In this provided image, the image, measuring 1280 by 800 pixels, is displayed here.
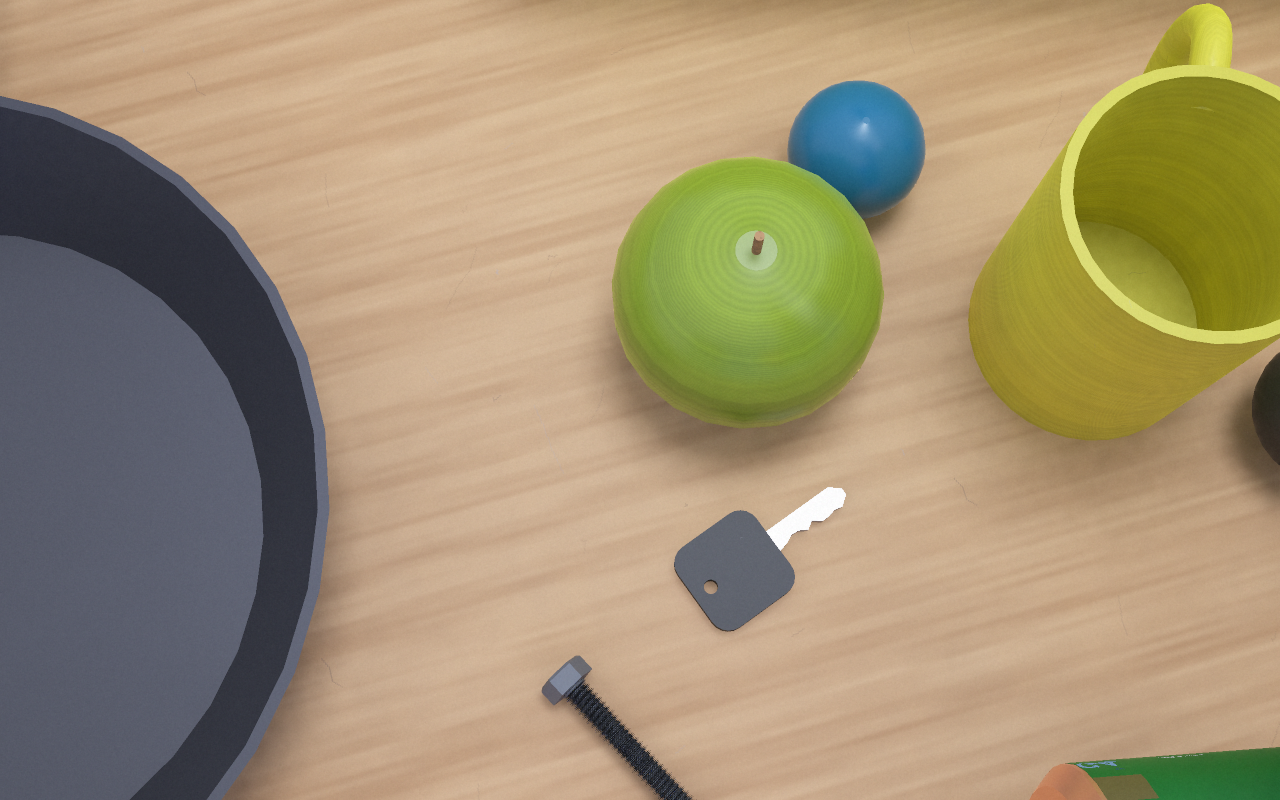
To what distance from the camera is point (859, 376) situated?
43.0 cm

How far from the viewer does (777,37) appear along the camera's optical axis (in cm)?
45.7

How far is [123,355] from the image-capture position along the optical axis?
0.43 metres

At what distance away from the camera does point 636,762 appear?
0.39 meters

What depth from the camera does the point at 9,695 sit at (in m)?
0.40

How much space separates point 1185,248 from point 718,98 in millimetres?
145

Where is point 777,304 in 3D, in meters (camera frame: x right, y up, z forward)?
(0.034, 0.024, 0.366)

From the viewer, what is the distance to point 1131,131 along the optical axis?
37.5 cm

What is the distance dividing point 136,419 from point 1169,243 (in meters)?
0.30

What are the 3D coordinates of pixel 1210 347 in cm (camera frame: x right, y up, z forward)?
(13.0, 1.2, 33.3)

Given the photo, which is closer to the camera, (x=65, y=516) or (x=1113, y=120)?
(x=1113, y=120)

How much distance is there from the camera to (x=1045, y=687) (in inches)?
16.04

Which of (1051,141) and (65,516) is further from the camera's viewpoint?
(1051,141)

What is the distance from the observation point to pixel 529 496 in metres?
0.42

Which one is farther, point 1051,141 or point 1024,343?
point 1051,141

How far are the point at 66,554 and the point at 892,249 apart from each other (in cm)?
25.5

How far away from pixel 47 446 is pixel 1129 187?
12.43 inches

